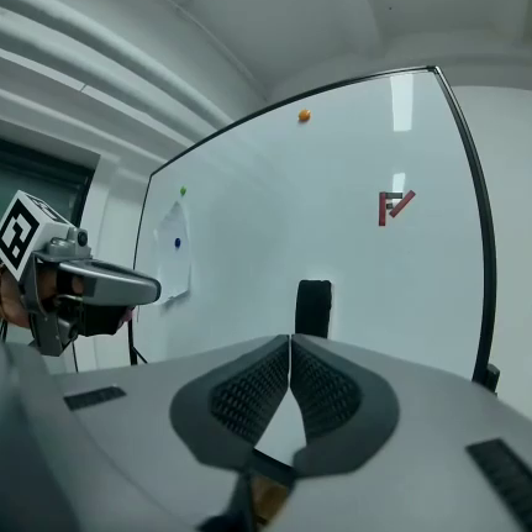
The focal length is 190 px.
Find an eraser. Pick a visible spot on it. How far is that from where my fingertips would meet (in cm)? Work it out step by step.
Where the fingertips would meet: at (277, 329), depth ~ 10.7 cm
Eraser: at (312, 309), depth ~ 30.4 cm
Ahead = object depth - fingertip depth = 30.4 - 10.7 = 19.7 cm
Right of the fingertips ~ 4.7 cm
Down from the fingertips ~ 6.1 cm
Total distance = sqrt(ahead**2 + right**2 + down**2) = sqrt(19.7**2 + 4.7**2 + 6.1**2) = 21.2 cm
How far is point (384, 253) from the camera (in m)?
0.27
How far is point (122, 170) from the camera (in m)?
0.87
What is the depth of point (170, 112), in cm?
78.4
